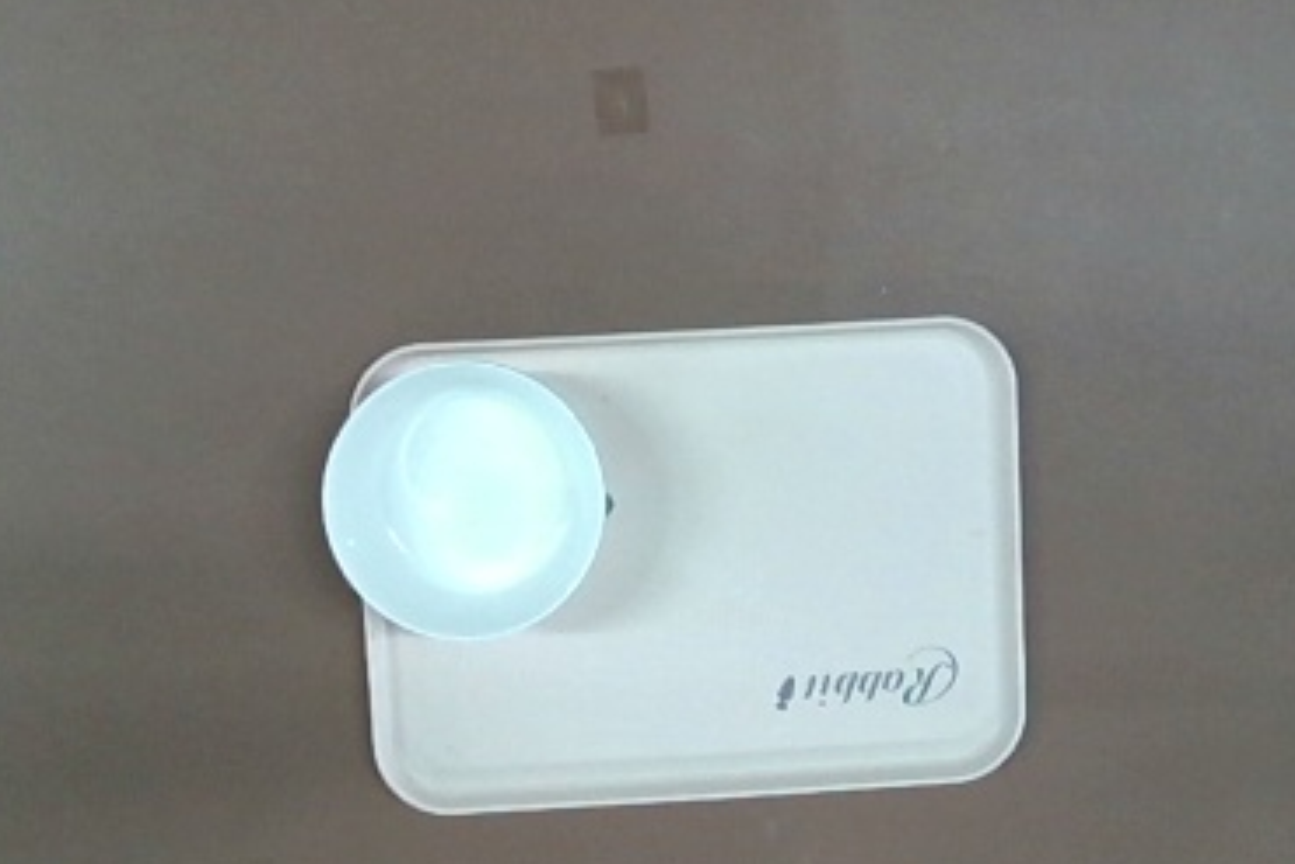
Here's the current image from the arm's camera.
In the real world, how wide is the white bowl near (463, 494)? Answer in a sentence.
The span of the white bowl near (463, 494) from edge to edge is 119 mm.
